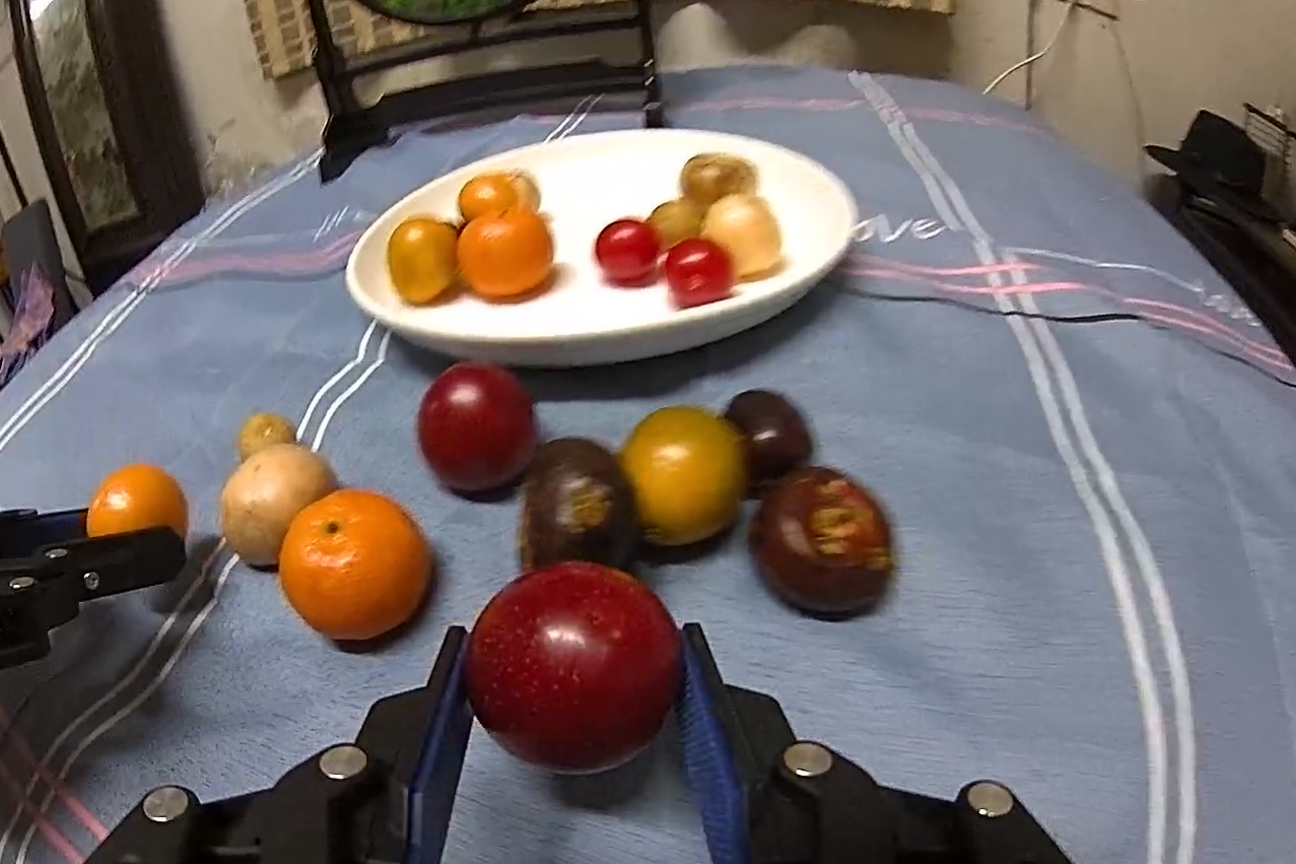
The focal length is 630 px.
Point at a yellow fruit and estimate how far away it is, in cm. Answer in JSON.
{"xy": [679, 457], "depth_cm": 16.1}
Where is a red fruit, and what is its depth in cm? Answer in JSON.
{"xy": [572, 667], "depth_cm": 9.7}
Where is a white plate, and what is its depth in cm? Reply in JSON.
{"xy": [623, 173], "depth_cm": 36.7}
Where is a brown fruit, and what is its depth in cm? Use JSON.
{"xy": [820, 539], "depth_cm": 15.0}
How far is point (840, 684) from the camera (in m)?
0.142
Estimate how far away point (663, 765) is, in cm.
13.5
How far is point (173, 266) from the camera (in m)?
0.438
